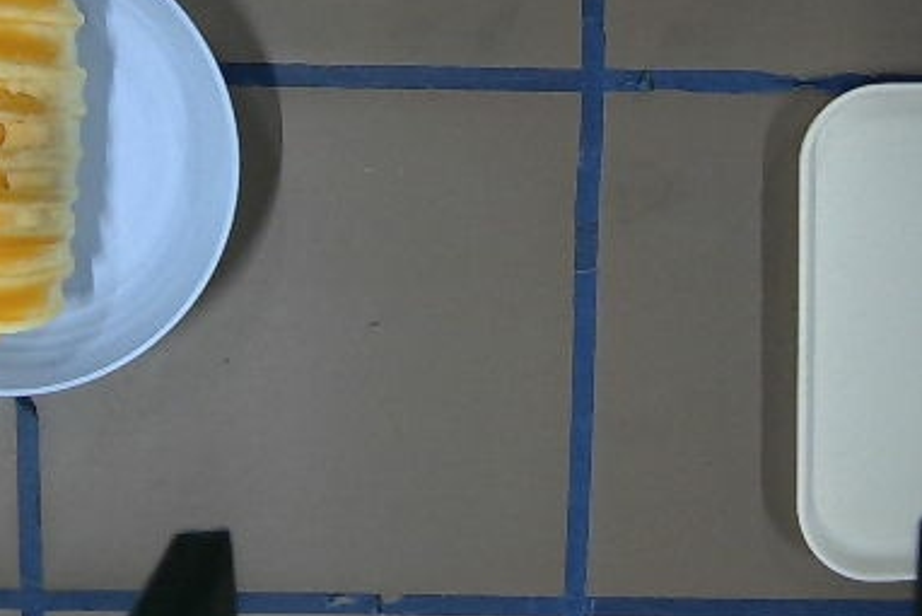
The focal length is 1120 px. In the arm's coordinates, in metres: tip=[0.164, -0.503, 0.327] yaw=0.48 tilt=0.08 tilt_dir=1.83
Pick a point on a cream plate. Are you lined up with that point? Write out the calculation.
Cream plate: pixel (160, 136)
Going straight down, the gripper lands at: (501, 251)
Gap right in the image: about -0.148 m
Gap up in the image: about 0.053 m
Image right, in the arm's axes = (cos(yaw), sin(yaw)) = (cos(0.48), sin(0.48)) = (0.887, 0.462)
Image up, in the arm's axes = (-sin(yaw), cos(yaw)) = (-0.462, 0.887)
Move = gap right * image right + gap up * image up = -0.148 * (0.887, 0.462) + 0.053 * (-0.462, 0.887) = (-0.156, -0.021) m
Goal = tip + move = (0.164, -0.503) + (-0.156, -0.021) = (0.008, -0.524) m
Length of the move = sqrt((-0.156)^2 + (-0.021)^2) = 0.157 m
Lined up (within 0.02 m)? 0.157 >= 0.02, so no
